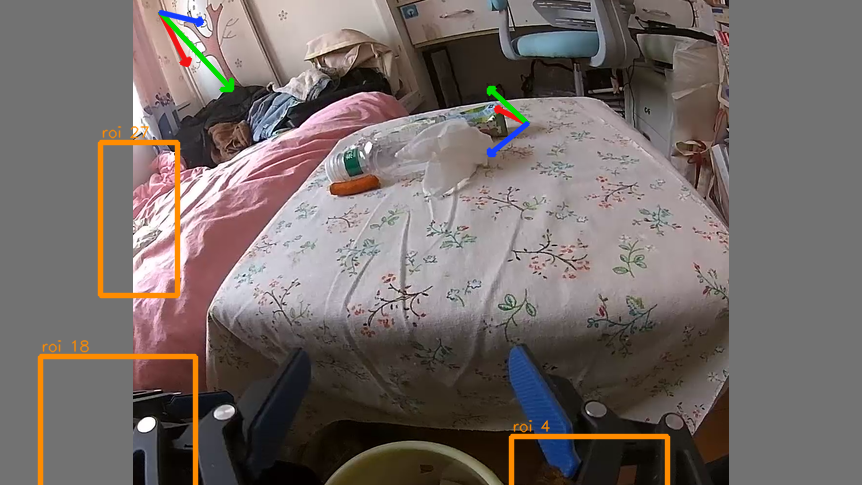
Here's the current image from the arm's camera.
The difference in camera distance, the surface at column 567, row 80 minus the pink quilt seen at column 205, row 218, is thirty-eight inches.
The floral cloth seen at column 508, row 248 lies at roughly eight inches from the camera.
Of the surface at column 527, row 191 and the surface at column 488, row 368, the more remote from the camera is the surface at column 527, row 191.
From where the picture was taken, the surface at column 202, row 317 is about eleven inches away.
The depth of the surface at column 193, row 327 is ten inches.
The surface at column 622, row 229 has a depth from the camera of seven inches.
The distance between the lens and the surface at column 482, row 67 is fifty-seven inches.
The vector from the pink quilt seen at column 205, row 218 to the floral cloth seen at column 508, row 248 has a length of seventeen inches.
